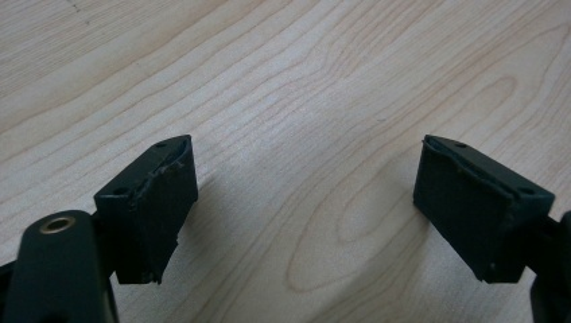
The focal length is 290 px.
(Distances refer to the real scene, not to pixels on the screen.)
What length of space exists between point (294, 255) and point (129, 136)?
76mm

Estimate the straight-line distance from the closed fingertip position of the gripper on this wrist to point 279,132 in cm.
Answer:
1.8

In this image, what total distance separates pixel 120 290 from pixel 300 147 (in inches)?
2.95

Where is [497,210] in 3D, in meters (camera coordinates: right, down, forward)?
(0.045, 0.010, 0.061)

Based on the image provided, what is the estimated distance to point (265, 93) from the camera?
0.120 metres

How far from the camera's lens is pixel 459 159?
0.072 meters

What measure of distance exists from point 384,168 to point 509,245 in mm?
49

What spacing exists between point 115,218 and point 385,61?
0.118 metres

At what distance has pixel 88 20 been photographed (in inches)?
5.39

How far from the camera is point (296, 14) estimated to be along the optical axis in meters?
0.139

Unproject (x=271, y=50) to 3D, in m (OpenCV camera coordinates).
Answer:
(-0.006, -0.049, 0.130)

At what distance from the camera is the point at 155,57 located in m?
0.128

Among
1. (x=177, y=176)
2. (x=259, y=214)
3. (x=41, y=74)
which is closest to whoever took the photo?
(x=177, y=176)

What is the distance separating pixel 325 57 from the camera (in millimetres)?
128

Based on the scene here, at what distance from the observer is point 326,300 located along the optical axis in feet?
0.289

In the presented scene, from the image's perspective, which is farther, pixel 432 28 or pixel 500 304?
pixel 432 28

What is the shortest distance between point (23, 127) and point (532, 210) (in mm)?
163

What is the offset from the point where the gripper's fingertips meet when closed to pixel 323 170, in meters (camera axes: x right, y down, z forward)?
(0.004, 0.001, -0.006)

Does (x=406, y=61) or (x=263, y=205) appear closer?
(x=263, y=205)

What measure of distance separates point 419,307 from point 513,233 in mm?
40

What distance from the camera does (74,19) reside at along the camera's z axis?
0.137 m

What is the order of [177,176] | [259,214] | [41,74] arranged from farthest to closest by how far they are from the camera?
[41,74]
[259,214]
[177,176]

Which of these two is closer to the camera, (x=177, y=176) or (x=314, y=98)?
(x=177, y=176)

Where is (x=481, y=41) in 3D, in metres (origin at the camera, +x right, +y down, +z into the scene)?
(0.090, -0.056, 0.133)

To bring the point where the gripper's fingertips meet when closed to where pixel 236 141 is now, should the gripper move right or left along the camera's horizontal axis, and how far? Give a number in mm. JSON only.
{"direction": "left", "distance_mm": 28}

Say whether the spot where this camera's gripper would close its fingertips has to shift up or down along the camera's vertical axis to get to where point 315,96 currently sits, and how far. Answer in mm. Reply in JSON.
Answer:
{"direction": "up", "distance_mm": 29}

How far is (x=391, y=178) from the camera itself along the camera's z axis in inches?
4.12
